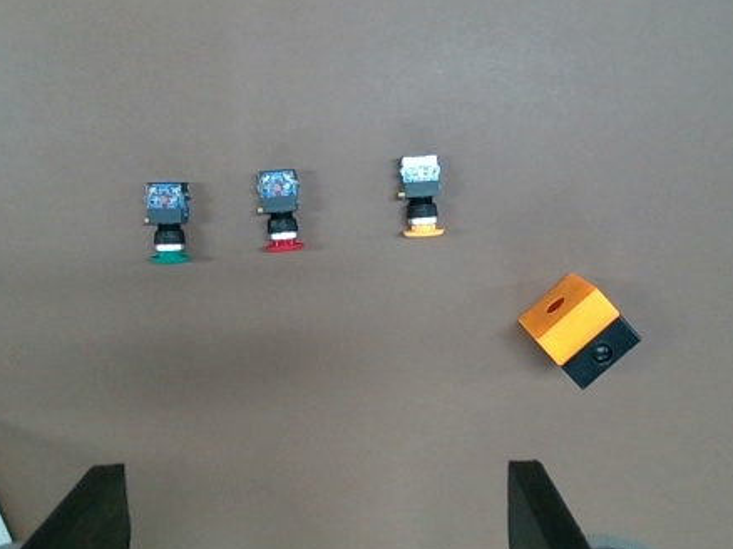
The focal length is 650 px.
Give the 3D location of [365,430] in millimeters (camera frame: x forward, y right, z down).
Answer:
(680, -1, 161)

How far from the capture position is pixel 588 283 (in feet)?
1.96

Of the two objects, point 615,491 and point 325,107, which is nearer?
point 325,107

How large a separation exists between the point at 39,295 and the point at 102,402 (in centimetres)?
12.7

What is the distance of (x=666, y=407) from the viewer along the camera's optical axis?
2.222 feet

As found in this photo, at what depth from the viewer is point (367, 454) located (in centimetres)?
68.5

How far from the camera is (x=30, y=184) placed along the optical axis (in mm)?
626

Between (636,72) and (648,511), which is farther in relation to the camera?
(648,511)

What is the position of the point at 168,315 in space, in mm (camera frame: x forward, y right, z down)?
(653, -200, 41)

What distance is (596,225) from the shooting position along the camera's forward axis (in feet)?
2.10

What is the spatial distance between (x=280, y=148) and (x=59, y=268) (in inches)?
9.96

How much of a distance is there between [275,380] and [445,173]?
0.27 metres

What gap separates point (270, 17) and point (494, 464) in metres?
0.50

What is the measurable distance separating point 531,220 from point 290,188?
0.24 m

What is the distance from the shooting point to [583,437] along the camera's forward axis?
0.68 metres

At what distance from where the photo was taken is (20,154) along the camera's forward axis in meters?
0.62

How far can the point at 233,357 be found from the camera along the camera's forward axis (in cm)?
66.3

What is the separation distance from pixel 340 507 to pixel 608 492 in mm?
283

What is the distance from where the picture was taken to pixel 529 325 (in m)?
0.63

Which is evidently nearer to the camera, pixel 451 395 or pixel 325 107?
pixel 325 107

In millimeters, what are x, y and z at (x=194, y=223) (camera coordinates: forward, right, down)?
(636, -169, -51)
